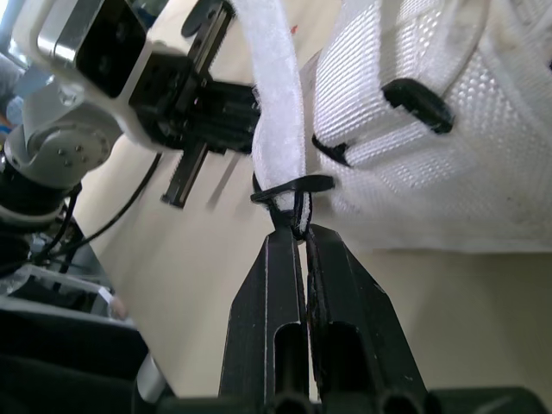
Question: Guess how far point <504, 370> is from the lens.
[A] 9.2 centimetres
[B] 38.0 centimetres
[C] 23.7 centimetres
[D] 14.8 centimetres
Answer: [A]

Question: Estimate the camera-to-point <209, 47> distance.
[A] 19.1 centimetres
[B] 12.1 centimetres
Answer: [A]

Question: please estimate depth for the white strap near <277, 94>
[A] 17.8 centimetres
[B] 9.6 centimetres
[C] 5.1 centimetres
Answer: [B]

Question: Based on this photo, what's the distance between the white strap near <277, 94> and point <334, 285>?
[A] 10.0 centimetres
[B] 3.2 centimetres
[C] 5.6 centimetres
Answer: [C]

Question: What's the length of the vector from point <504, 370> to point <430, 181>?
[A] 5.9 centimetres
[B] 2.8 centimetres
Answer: [A]

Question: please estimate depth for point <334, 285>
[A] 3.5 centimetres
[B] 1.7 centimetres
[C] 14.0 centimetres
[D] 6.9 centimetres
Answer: [D]

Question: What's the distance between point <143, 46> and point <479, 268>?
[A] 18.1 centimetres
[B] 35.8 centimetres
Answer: [A]

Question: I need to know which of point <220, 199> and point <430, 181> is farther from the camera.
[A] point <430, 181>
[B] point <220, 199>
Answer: [B]

